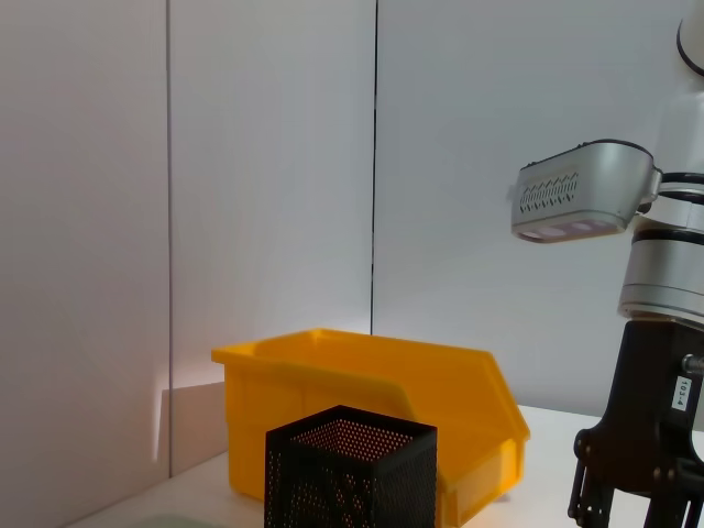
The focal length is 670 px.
What is the distance between the camera and the spot at (543, 383) (mm)?
Answer: Around 849 millimetres.
What is the distance between the camera and the spot at (540, 444) (mm)?
Answer: Around 685 millimetres.
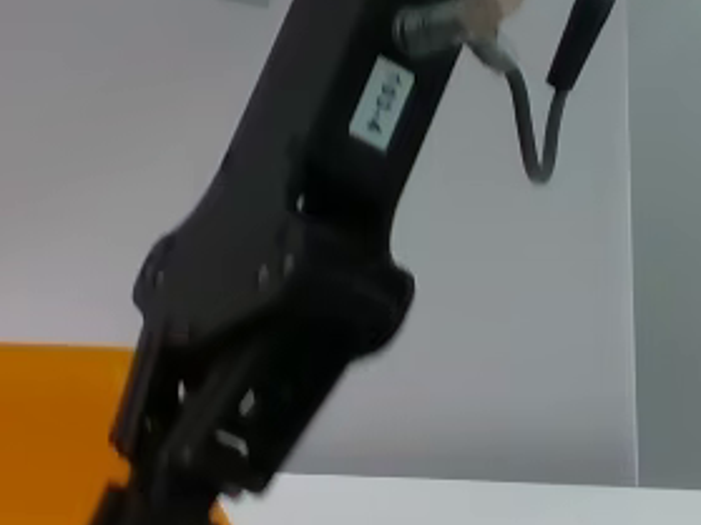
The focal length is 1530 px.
What is the distance between the camera and the spot at (114, 184) (mm)?
Answer: Around 850 millimetres.
What is the distance between the camera and the spot at (679, 398) (mm)?
Answer: Around 2591 millimetres.
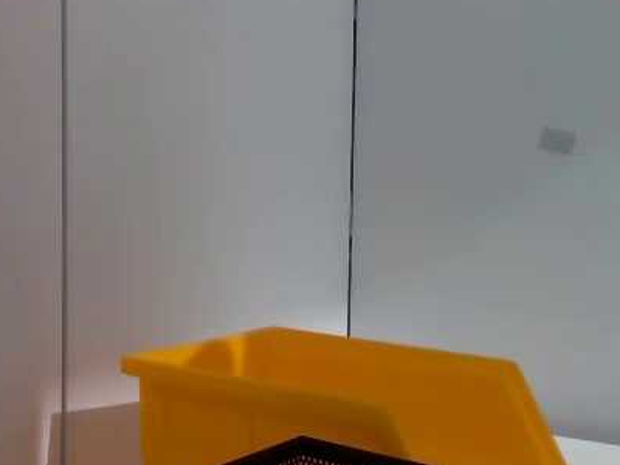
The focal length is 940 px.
What is the distance between the camera and the spot at (402, 299) (mm)?
Answer: Around 921 millimetres.
What is the distance between the camera and the spot at (595, 358) (mm)?
Answer: Around 844 millimetres.
